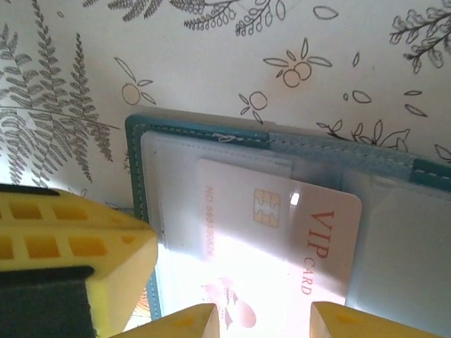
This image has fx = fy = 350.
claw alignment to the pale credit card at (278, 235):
0.5 centimeters to the right / 1.2 centimeters up
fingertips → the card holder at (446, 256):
5.1 centimeters
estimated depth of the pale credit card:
10.8 centimeters
